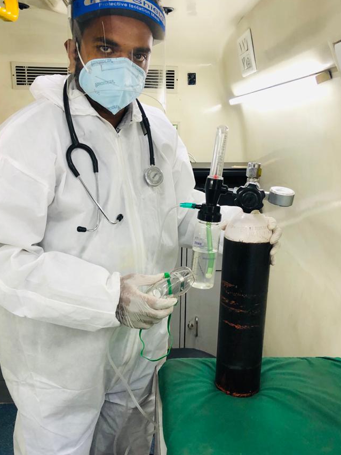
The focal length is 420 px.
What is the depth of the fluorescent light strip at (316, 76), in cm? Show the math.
Opposite edges: (230, 104), (337, 71)
True size ≈ 41.9 cm
Size in the image = √((337 - 230)² + (104 - 71)²) = 112 px
Distance from the camera = focal length × true size / size in the image = 420 × 41.9 / 112 = 157.1 cm
